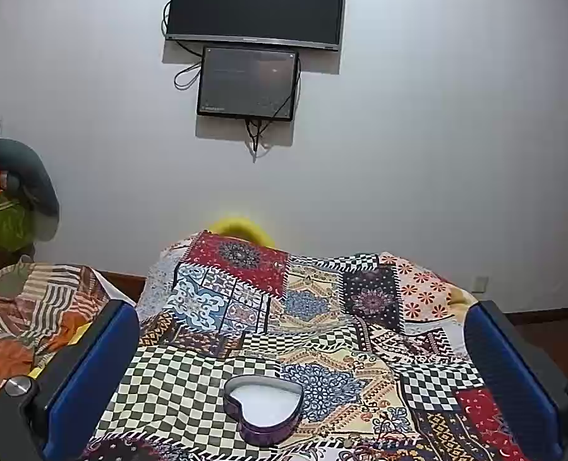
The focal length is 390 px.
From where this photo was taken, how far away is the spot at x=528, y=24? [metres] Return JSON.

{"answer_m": 1.46}

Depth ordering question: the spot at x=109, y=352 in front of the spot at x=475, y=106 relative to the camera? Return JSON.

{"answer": true}

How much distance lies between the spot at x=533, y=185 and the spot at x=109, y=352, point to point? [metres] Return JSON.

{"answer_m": 2.08}

